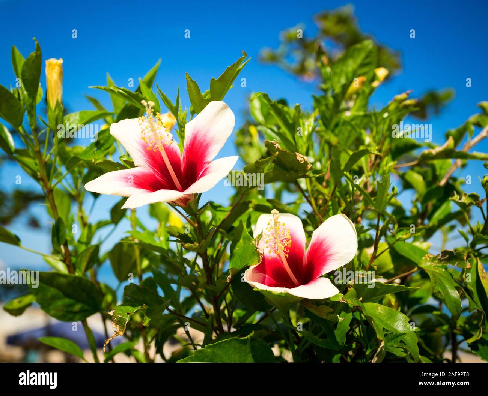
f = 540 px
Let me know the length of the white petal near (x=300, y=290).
Approximately 6.6cm.
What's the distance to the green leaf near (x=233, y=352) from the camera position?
Around 40.0cm.
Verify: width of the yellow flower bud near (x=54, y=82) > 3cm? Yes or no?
no
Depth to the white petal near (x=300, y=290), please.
38.1cm.
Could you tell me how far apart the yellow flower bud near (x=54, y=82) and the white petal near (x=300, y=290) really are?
Estimated: 31.1cm.
